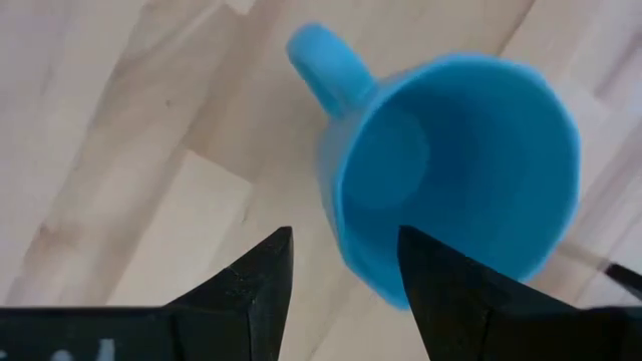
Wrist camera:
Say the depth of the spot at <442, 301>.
7.6 centimeters.
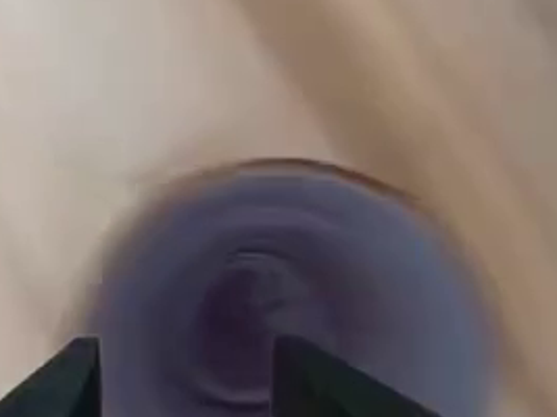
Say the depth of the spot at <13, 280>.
23.2 centimeters.
